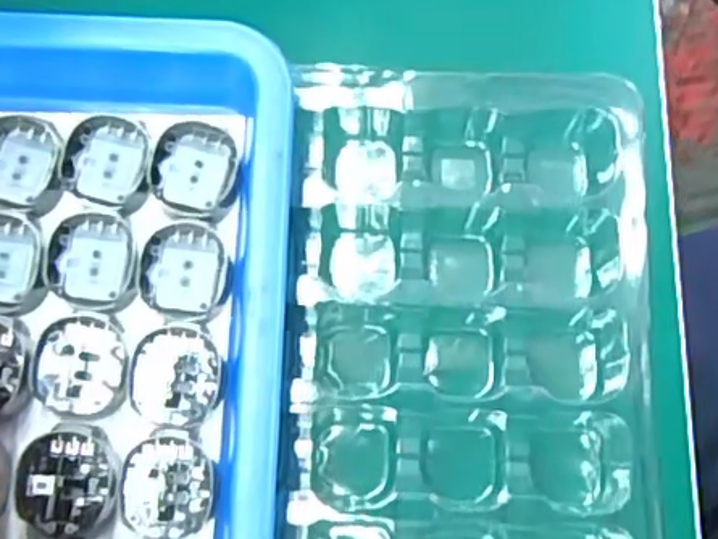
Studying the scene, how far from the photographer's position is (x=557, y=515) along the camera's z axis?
0.843 ft

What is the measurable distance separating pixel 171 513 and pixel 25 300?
7.3 centimetres

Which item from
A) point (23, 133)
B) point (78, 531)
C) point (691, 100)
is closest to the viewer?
point (78, 531)

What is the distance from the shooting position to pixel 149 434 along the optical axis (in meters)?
0.247

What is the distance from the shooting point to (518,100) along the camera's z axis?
0.932 feet

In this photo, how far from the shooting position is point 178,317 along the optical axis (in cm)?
25.8

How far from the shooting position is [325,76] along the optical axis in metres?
0.305

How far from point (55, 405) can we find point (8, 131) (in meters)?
0.084

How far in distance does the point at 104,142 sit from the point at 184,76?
3.3cm

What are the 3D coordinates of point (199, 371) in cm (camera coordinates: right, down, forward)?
(-4.4, 2.8, 25.4)

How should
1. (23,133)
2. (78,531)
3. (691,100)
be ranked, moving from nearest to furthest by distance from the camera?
1. (78,531)
2. (23,133)
3. (691,100)

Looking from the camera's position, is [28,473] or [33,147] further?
[33,147]

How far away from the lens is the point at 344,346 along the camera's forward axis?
292mm

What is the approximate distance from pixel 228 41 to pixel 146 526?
0.449ft

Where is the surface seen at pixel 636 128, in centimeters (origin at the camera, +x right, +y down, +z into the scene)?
(8.4, -4.3, 27.6)

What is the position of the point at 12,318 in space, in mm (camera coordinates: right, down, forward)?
(-97, 14, 255)

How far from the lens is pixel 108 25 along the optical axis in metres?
0.264

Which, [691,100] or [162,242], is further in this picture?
[691,100]

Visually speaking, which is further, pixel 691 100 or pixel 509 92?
pixel 691 100

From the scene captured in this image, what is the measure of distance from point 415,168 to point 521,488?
4.06 inches

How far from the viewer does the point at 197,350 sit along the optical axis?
0.255m

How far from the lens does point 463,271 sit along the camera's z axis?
0.298 metres

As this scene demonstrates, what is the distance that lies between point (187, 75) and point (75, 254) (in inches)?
2.59
